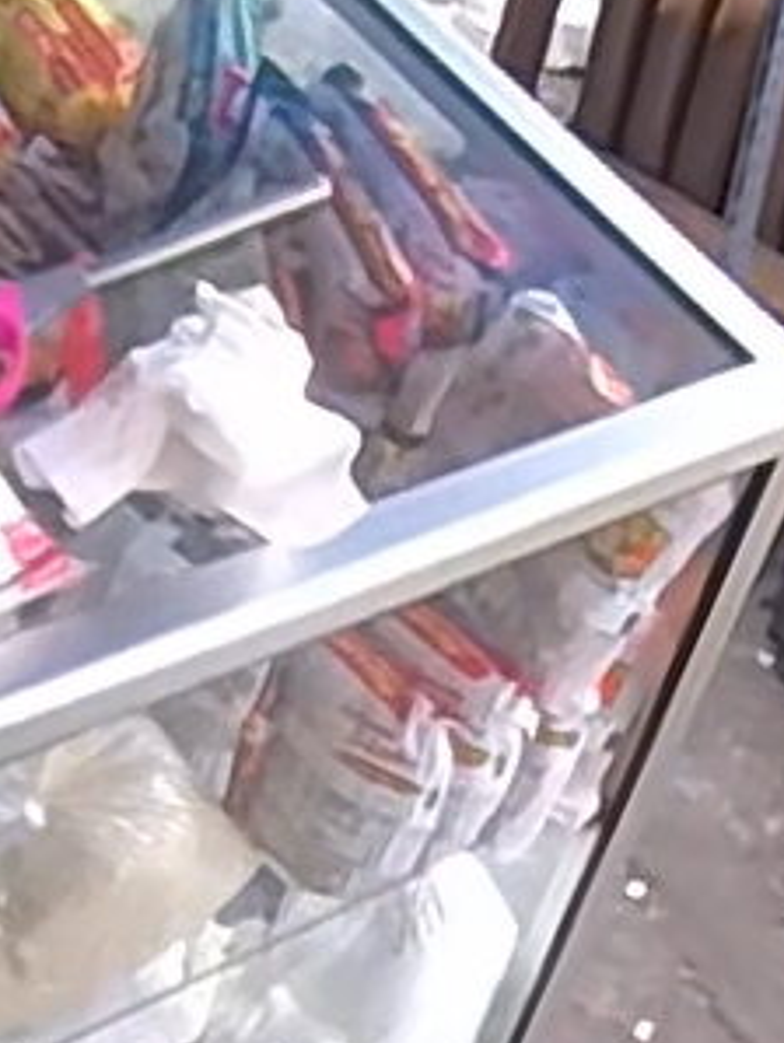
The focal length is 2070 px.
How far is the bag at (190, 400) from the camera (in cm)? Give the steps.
Edge pixels: (10, 446), (361, 446)
True span ≈ 10.5 cm
Span in the image = 361 - 10 = 351 px
Distance = focal length * true span / span in the image = 2070 * 10.5 / 351 = 61.9 cm
